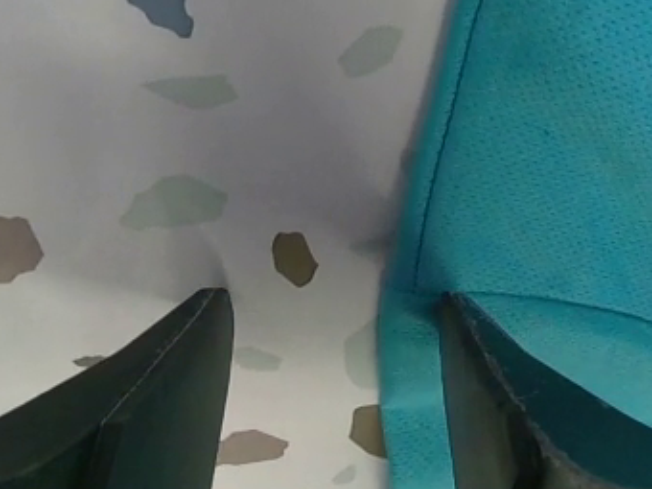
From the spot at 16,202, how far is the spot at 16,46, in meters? 0.031 m
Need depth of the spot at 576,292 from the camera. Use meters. 0.153 m
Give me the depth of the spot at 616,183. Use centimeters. 13.7 cm
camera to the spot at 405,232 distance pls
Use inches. 5.7 in
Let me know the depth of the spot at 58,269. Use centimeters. 15.0 cm
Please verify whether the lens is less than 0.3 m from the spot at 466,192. yes
